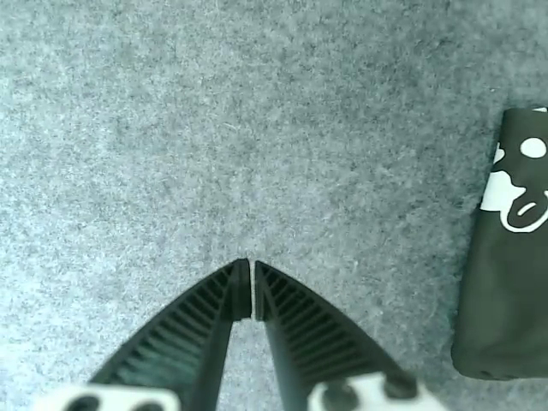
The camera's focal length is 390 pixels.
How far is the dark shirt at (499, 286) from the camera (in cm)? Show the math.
True size ≈ 15.2 cm
Edges: (499, 132), (499, 379)
Size in the image = 379 - 132 = 247 px
Depth = focal length × true size / size in the image = 390 × 15.2 / 247 = 24.0 cm
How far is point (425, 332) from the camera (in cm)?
24.7
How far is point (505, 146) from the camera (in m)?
0.217
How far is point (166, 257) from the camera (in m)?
0.237
